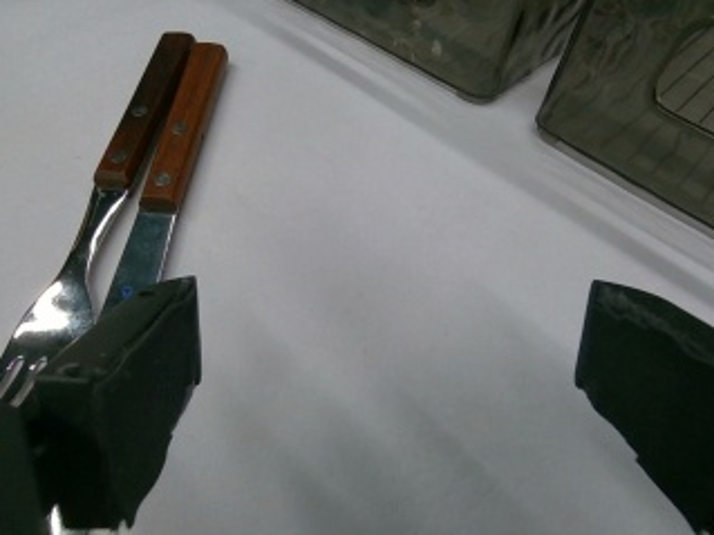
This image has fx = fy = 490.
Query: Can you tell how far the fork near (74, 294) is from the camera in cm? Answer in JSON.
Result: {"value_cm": 14.5}
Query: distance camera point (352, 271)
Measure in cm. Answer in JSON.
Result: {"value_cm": 15.9}
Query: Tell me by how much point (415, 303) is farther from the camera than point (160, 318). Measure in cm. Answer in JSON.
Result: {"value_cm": 7.6}
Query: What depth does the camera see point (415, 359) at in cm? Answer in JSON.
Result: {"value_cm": 14.1}
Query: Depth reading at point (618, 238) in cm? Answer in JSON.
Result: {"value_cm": 17.4}
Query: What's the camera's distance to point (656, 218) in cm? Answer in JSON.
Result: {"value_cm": 18.2}
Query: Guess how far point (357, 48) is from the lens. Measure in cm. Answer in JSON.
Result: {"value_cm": 23.9}
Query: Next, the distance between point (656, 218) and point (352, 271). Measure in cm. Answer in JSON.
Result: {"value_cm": 11.6}
